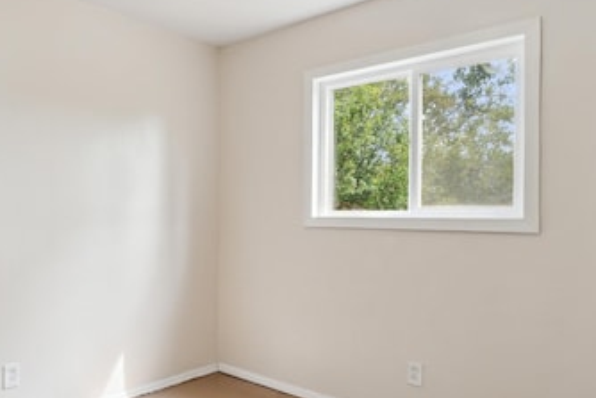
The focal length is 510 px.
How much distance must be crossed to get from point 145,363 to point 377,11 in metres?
2.62

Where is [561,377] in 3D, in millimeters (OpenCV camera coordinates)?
(1172, 812, 2448)

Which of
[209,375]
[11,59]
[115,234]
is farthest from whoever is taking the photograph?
[209,375]

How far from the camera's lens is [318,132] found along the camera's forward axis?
335 centimetres

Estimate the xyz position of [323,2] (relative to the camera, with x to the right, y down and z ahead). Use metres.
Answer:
(0.13, -1.15, 3.07)

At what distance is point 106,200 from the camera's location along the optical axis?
3.00 m

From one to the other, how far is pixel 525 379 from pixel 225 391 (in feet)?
5.91

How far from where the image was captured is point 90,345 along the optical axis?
114 inches

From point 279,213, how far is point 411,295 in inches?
40.9

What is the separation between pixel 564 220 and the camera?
2.46 m

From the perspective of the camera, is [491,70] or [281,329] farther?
[281,329]

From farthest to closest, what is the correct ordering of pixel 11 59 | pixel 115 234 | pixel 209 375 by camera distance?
pixel 209 375
pixel 115 234
pixel 11 59

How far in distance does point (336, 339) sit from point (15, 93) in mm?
2325

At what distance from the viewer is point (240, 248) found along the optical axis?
3673 millimetres

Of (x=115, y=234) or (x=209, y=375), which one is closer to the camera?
(x=115, y=234)

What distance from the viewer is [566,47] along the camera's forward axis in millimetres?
2468

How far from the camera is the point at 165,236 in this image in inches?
134

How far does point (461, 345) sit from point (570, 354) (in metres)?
0.48

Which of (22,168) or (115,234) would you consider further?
(115,234)

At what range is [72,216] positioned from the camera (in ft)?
9.21

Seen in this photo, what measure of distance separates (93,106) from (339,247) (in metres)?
1.72

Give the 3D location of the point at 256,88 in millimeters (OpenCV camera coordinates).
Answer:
(-313, -780, 3600)

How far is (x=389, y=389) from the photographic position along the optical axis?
2940 millimetres
